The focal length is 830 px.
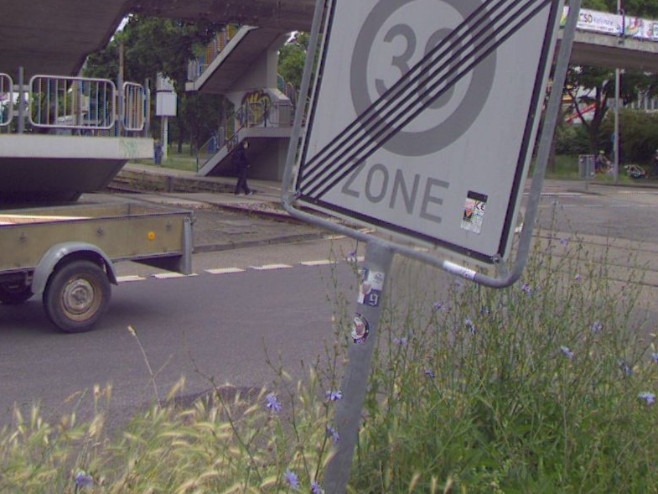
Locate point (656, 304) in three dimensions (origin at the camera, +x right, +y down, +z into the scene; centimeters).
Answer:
(302, 48, 845)

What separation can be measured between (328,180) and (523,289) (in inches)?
258

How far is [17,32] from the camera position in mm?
15360

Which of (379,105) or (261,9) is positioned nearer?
(379,105)

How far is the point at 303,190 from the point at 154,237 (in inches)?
182

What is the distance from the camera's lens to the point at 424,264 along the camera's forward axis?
10.4m

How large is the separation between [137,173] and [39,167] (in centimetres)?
1939

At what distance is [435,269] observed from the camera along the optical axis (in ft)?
33.2

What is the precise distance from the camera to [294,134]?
8.99 feet

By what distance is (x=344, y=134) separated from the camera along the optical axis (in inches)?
104

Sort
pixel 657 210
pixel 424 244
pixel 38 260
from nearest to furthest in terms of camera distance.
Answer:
pixel 38 260 → pixel 424 244 → pixel 657 210

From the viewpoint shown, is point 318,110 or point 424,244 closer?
point 318,110

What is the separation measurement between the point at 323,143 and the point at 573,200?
67.7 ft

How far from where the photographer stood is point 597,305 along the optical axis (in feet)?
26.9

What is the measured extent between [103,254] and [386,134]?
4805mm

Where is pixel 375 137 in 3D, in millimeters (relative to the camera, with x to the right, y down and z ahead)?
(137, -321, 2551)

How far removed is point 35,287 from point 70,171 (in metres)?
8.68

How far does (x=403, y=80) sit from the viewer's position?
8.18 ft

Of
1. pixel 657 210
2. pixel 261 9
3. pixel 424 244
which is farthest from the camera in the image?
pixel 261 9

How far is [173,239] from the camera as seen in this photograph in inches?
288

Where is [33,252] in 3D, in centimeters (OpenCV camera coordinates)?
(-235, 6, 635)

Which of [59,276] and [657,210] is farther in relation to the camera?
[657,210]

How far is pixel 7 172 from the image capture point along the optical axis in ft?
49.8
